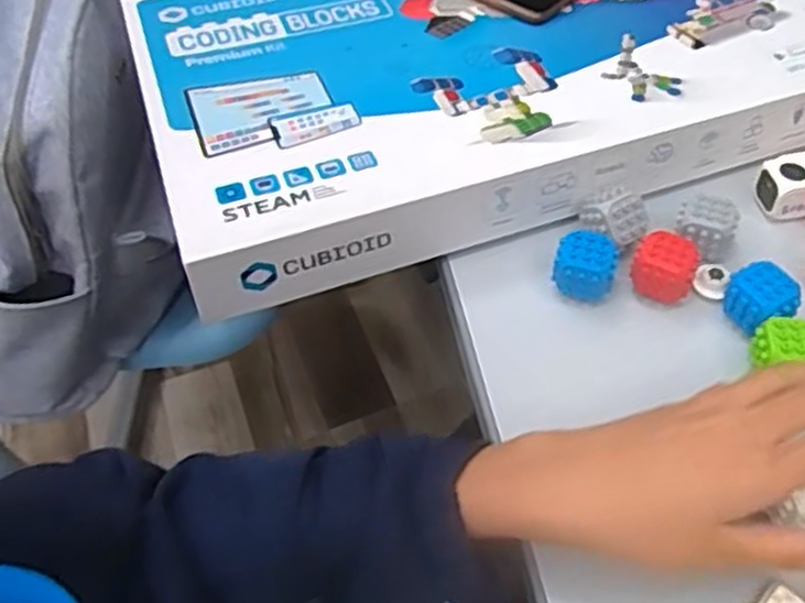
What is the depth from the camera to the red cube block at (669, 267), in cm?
49.3
